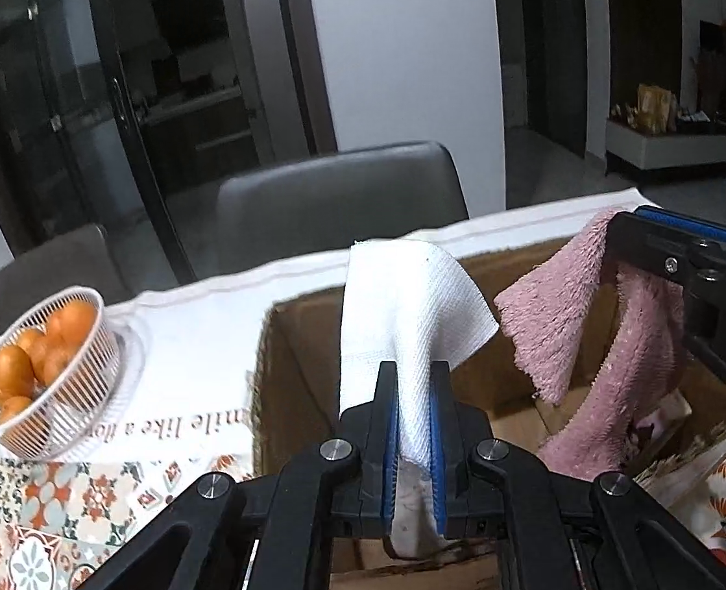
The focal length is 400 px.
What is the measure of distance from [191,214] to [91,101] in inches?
63.22

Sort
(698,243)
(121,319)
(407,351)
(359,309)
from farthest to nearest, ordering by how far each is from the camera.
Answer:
1. (121,319)
2. (359,309)
3. (407,351)
4. (698,243)

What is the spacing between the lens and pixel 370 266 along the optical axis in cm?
15.5

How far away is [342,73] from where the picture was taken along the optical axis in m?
1.10

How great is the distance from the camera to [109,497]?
0.28m

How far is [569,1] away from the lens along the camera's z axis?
6.203ft

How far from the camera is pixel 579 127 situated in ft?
7.73

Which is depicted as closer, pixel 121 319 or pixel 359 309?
pixel 359 309

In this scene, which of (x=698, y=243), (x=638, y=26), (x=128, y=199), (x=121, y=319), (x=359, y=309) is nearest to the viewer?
(x=698, y=243)

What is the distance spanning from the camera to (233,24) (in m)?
1.16

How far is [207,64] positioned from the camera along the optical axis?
272.0 cm

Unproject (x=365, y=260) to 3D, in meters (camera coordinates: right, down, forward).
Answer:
(0.001, -0.014, 0.158)

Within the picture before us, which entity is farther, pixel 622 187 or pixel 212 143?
pixel 212 143

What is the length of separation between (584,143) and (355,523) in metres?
2.98

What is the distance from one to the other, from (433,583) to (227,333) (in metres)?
0.38

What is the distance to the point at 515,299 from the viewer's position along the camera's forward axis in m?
0.15

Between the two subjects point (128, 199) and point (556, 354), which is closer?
point (556, 354)

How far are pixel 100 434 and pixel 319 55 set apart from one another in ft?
3.75

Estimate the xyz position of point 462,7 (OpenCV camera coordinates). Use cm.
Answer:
(28.7, -90.1, 98.6)

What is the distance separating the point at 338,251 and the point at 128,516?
1.357 ft

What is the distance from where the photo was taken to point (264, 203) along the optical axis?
1.832 ft

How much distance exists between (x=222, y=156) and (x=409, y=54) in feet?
7.55

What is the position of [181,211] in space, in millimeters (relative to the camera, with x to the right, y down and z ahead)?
(-1406, -616, 2803)
